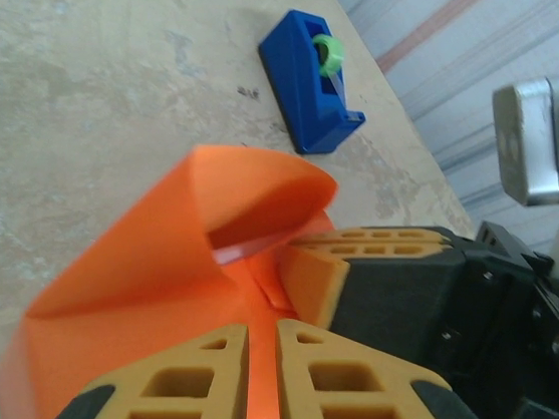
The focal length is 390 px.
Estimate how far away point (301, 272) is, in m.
0.16
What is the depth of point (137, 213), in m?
0.10
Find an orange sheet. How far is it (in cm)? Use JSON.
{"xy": [147, 288], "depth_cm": 11.1}
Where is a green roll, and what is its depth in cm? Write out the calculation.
Position in the image: (330, 47)
Endpoints: (326, 36), (334, 73)
Apparent size = √((334 - 326)² + (73 - 36)²) = 38 px
Real size ≈ 4.2 cm
Distance = focal length × real size / apparent size = 390 × 4.2 / 38 = 43.1 cm
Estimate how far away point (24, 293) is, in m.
0.24
